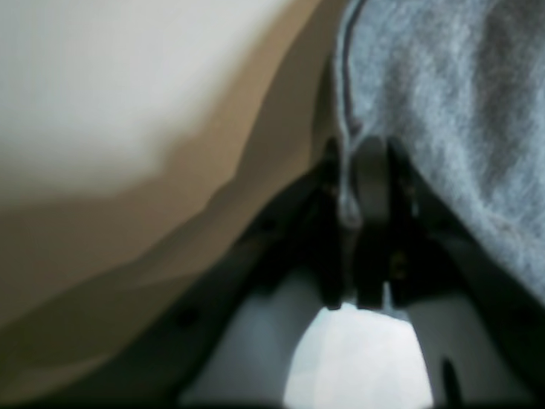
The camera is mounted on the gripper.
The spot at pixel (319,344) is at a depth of 12cm.
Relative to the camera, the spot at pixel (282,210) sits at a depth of 9cm.
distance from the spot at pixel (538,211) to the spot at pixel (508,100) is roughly 4cm
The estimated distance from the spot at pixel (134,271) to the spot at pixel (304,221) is 5cm.
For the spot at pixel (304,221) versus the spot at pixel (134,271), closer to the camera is the spot at pixel (304,221).
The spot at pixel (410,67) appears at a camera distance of 12cm.
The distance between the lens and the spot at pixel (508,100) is 12cm.
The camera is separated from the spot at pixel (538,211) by 12cm.
